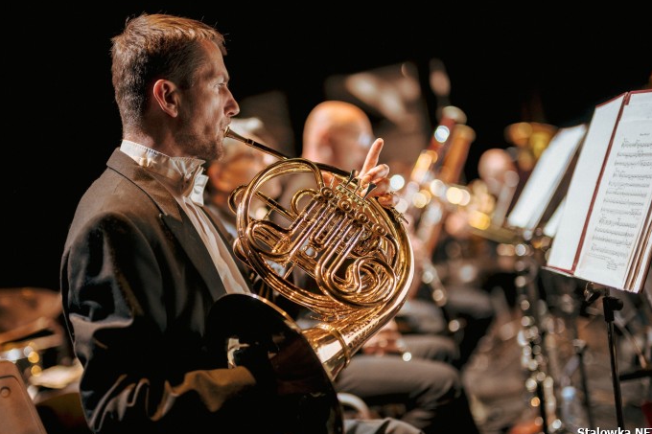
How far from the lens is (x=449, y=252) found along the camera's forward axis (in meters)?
6.37

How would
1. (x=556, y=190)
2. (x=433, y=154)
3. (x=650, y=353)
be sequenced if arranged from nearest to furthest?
(x=556, y=190)
(x=650, y=353)
(x=433, y=154)

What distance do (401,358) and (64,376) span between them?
6.05 feet

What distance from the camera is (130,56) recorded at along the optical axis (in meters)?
1.58

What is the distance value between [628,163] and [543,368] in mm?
1595

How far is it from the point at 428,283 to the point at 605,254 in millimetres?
2616

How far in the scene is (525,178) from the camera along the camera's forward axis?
3.78 metres

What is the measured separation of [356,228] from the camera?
1692mm

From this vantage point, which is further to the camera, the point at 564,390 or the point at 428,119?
the point at 428,119

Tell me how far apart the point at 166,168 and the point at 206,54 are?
360mm

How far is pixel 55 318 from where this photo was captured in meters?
4.10

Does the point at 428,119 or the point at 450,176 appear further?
the point at 428,119

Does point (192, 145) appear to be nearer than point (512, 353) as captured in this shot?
Yes

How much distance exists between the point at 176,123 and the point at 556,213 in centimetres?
185

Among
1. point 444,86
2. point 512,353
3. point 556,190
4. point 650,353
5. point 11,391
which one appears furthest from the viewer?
point 444,86

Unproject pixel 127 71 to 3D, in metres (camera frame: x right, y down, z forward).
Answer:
(-0.58, -0.42, 1.59)

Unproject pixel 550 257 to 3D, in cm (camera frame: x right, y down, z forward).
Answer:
(78, 14, 189)

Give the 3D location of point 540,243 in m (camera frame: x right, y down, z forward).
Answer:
(1.06, 0.13, 2.70)

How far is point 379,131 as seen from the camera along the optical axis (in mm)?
6687

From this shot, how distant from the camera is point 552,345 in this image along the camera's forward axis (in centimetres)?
430

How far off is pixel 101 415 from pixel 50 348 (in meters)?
3.31

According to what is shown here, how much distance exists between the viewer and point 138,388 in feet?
3.81

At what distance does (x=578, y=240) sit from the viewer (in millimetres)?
1667
